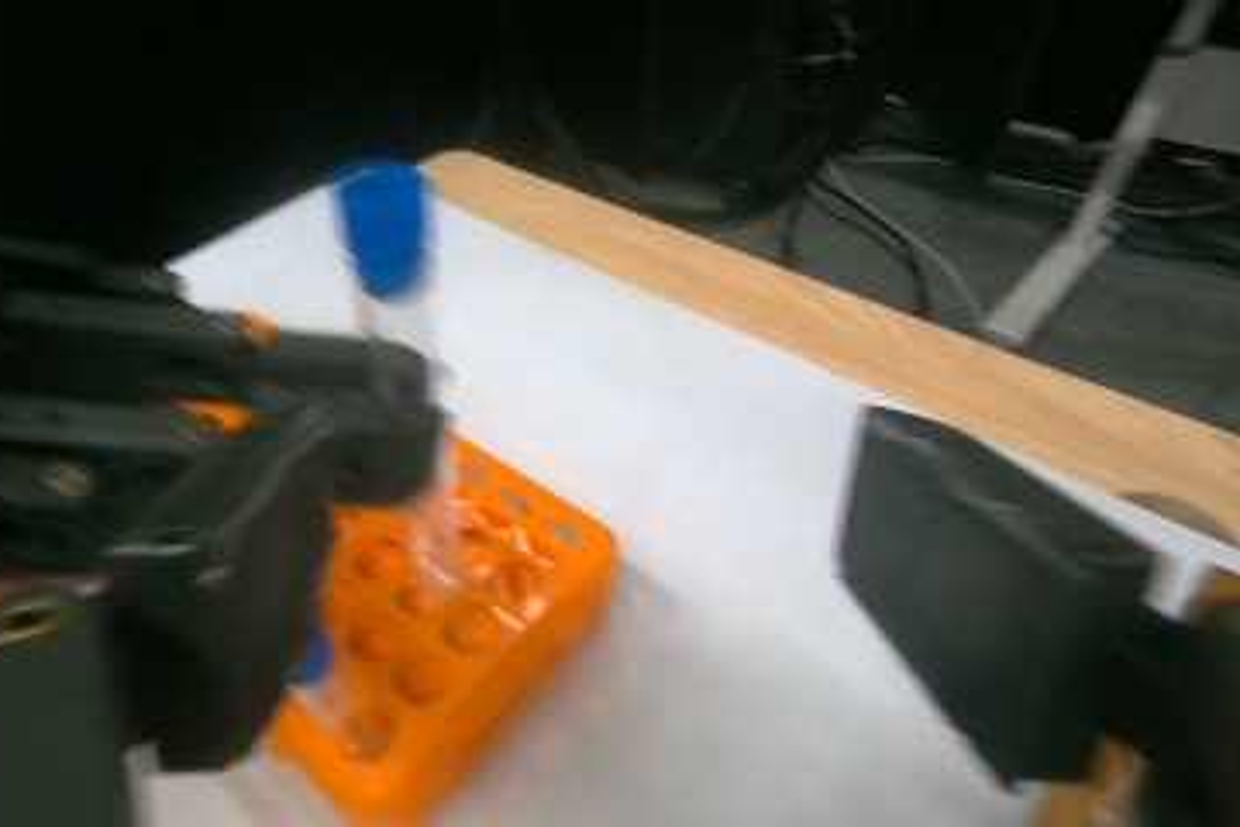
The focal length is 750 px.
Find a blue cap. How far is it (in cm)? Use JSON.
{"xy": [377, 184], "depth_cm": 12.2}
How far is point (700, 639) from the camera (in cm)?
28.9
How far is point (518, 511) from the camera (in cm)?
28.5
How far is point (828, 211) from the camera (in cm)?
166.7
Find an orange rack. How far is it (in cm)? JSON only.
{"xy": [446, 659], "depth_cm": 23.8}
